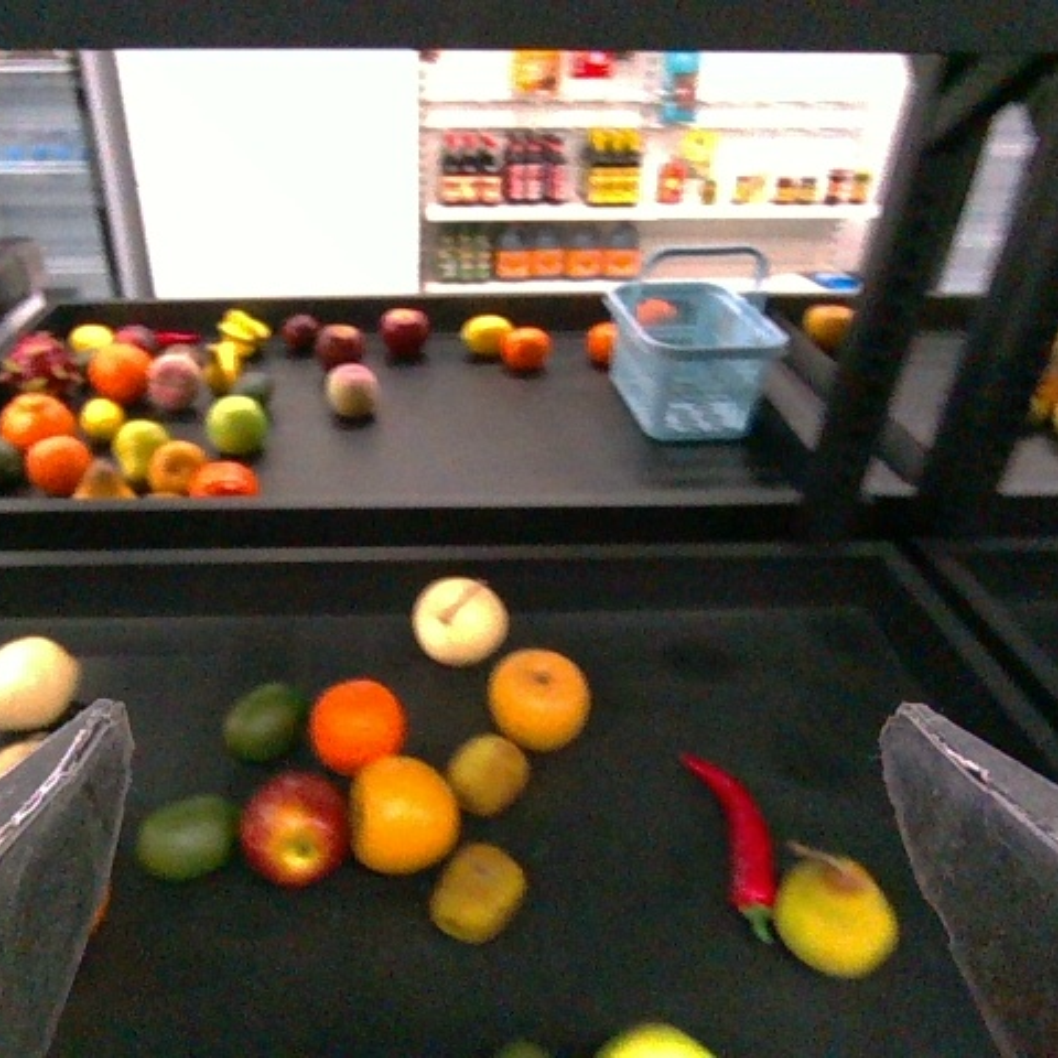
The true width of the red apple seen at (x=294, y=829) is 84 millimetres.
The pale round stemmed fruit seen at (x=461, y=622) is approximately 100 millimetres in width.
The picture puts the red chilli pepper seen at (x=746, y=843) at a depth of 706 millimetres.
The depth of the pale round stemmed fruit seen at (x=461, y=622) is 905 millimetres.
